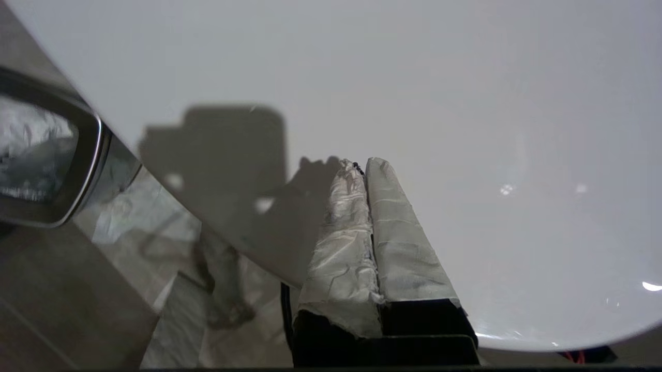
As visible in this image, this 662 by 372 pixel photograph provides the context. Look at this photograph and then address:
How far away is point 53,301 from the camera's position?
1.793 feet

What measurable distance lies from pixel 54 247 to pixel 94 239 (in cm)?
8.4

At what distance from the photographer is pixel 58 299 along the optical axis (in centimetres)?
55.9

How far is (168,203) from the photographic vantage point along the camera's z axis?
0.741 meters

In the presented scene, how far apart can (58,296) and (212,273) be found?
0.286 meters

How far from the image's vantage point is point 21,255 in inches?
21.46

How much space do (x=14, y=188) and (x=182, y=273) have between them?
38.1cm

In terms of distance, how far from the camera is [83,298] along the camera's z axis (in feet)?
2.018

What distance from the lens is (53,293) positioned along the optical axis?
558 mm

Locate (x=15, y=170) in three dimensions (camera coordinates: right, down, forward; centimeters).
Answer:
(-45.3, -2.8, 47.3)

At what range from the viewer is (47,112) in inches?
16.91

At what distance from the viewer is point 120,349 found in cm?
62.6

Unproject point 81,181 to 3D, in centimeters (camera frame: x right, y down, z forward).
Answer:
(-32.6, -1.1, 43.0)

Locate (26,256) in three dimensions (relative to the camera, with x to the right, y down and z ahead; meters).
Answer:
(-0.511, 0.110, 0.553)

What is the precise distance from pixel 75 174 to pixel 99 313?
1.119 ft

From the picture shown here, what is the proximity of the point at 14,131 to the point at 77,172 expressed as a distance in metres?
0.192

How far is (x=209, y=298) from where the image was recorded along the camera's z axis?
78.8cm
